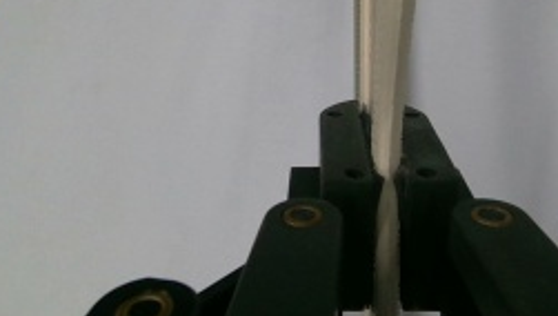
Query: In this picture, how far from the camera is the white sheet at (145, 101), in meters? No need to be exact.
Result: 0.25 m
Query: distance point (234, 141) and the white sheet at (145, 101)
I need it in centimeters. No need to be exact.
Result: 6 cm
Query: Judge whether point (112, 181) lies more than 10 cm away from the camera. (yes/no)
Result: yes
